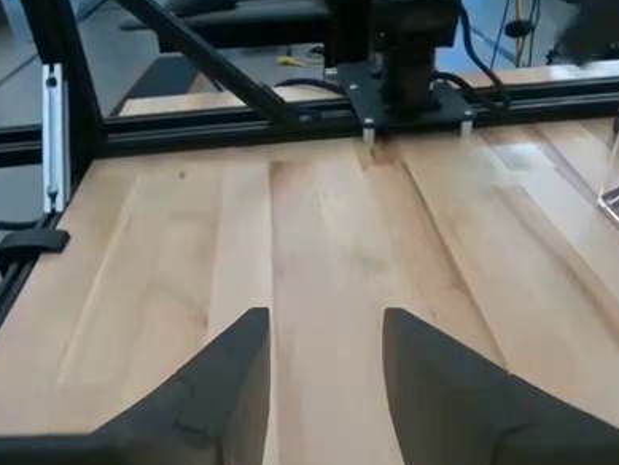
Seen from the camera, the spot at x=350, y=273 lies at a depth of 39 cm.
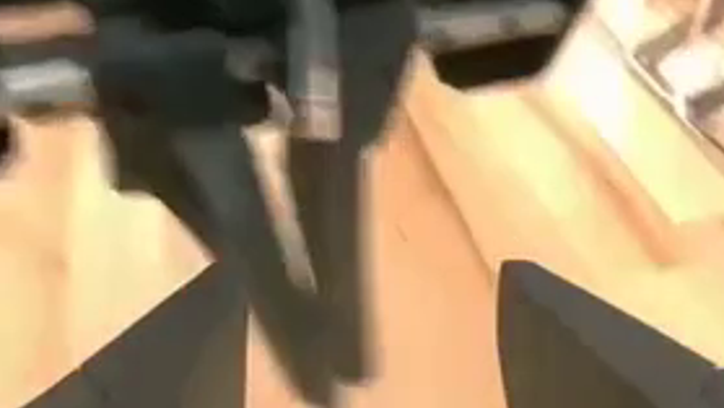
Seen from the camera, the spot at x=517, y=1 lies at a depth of 22 cm.
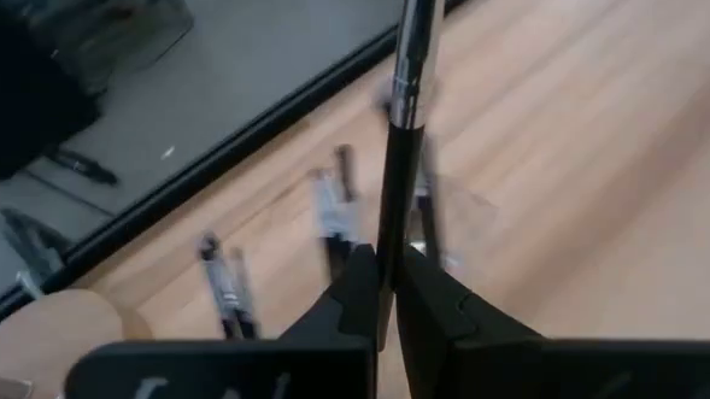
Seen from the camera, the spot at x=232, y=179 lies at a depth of 36 cm.
